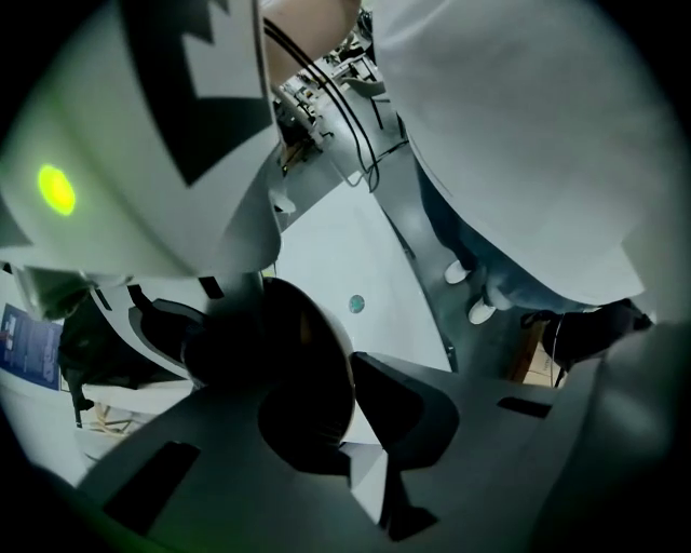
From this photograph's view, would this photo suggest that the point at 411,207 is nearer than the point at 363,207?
No

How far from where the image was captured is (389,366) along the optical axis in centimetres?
7.7

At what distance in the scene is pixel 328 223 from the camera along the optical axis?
0.539 metres

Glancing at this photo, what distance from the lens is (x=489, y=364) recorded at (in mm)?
868

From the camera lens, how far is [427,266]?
124.8 centimetres

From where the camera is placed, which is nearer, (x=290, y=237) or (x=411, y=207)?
(x=290, y=237)

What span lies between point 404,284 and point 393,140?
2130 mm

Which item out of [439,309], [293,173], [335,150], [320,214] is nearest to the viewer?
[320,214]

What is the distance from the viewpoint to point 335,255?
0.508 metres

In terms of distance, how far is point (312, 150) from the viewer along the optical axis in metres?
2.395

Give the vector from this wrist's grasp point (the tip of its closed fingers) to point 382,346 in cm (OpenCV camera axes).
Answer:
(8.0, 13.4, 28.8)

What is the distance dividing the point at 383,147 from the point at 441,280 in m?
1.725

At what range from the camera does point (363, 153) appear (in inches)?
72.58

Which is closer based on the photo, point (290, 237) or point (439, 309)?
point (290, 237)

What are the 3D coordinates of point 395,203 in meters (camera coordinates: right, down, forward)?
(0.458, -0.688, 1.483)

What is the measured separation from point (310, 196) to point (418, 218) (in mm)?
1571

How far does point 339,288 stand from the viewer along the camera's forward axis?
19.21 inches

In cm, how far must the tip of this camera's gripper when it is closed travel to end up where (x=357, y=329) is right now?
34.8

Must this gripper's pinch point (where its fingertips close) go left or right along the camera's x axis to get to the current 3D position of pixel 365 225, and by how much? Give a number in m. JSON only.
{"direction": "right", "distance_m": 0.042}

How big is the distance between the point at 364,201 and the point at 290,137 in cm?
285.2

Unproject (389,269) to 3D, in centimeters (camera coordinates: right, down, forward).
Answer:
(10.4, -1.2, 41.0)

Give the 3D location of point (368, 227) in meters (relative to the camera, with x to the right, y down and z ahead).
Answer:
(0.058, -0.136, 0.459)

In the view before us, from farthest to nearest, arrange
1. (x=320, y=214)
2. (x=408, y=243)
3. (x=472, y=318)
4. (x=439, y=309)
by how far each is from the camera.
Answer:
(x=408, y=243) > (x=439, y=309) > (x=472, y=318) > (x=320, y=214)

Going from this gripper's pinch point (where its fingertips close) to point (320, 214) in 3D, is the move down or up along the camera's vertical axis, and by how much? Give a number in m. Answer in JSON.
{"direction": "up", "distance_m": 0.270}

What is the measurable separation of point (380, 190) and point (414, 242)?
2.301 ft

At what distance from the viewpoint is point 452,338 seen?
3.444 ft

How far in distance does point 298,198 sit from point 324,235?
2.153 meters
